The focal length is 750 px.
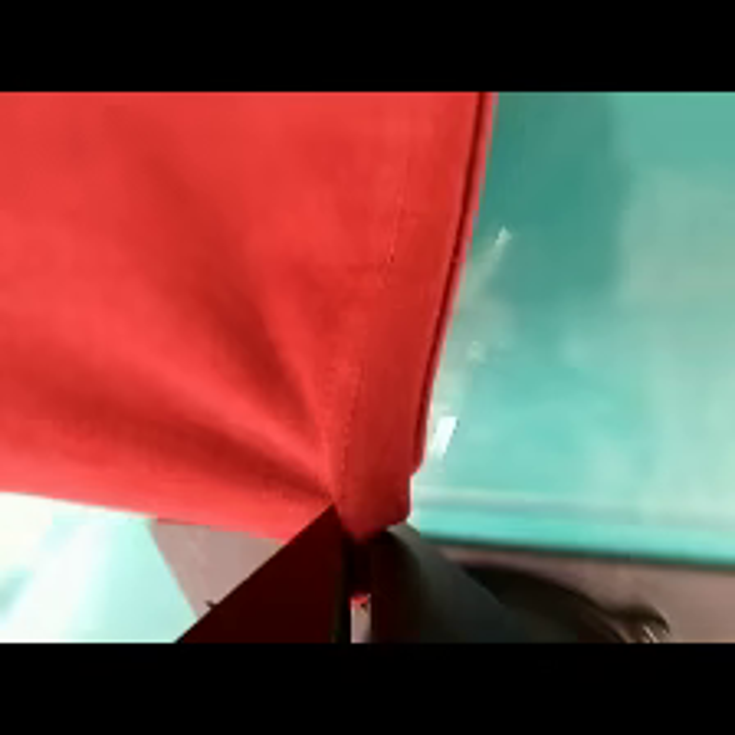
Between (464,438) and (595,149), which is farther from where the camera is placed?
(464,438)

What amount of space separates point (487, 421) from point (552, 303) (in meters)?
0.054

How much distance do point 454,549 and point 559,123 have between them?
184mm

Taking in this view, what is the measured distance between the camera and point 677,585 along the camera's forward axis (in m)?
0.301

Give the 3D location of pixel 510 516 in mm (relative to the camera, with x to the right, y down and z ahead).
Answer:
(76, 43, 299)

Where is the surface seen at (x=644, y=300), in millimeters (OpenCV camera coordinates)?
(96, -32, 223)

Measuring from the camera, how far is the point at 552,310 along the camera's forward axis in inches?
9.15

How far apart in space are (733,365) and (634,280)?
1.71 inches

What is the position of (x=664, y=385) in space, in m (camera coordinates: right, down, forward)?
(0.110, -0.007, 0.241)

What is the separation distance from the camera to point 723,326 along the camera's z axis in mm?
222

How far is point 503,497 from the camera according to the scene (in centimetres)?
29.3

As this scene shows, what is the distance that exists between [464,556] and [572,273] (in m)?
0.144

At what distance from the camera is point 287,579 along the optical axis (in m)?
0.125

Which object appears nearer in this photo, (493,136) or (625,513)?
(493,136)

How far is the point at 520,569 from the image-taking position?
1.049 feet

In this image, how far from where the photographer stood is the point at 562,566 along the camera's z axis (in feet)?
1.020

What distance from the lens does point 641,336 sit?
0.758 feet

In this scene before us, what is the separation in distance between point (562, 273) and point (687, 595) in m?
0.159

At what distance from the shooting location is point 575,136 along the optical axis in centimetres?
19.7

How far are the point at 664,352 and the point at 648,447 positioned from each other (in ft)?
0.134
